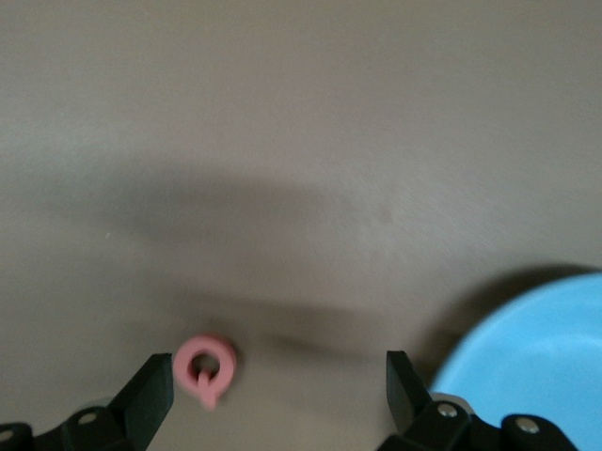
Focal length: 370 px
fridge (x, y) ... fridge not visible
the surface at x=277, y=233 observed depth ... 20 centimeters
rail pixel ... no rail in this image
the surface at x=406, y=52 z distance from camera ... 20 centimeters
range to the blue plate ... 19 centimeters
